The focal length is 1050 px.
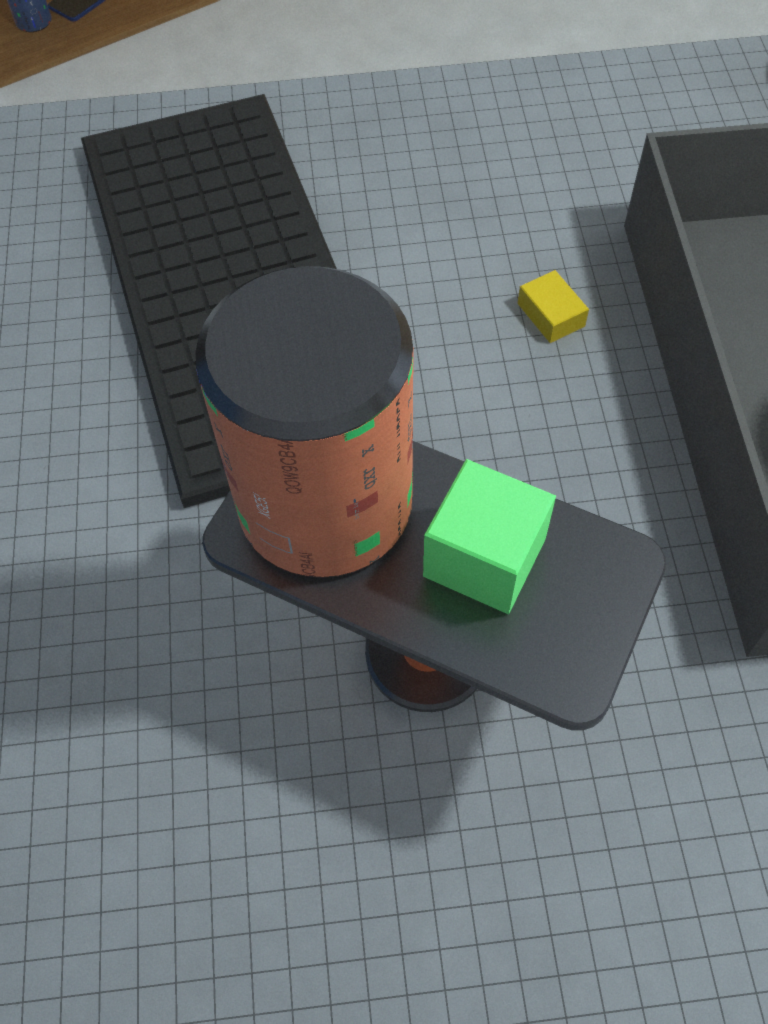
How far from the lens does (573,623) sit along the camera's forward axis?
0.421 m

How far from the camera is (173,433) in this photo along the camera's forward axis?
596mm

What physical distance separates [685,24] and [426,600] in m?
1.838

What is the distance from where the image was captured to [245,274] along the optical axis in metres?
0.652

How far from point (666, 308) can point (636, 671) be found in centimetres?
21.7

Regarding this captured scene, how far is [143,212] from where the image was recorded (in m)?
0.680

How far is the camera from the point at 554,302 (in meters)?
0.632

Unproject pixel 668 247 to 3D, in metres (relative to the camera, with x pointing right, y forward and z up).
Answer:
(0.162, 0.600, 0.150)

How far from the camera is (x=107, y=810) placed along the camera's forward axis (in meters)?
0.506

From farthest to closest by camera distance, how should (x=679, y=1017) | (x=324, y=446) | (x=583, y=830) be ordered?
(x=583, y=830)
(x=679, y=1017)
(x=324, y=446)

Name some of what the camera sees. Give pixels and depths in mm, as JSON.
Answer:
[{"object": "cube", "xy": [487, 535], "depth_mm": 399}]

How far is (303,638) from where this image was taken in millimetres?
548

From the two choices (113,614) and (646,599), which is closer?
(646,599)

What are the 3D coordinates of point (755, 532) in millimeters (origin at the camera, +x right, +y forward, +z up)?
(180, 510, -10)

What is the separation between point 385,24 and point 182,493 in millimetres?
1631

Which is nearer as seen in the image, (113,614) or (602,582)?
(602,582)

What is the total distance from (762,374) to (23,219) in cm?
48.1

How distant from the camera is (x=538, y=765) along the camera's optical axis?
51.3cm
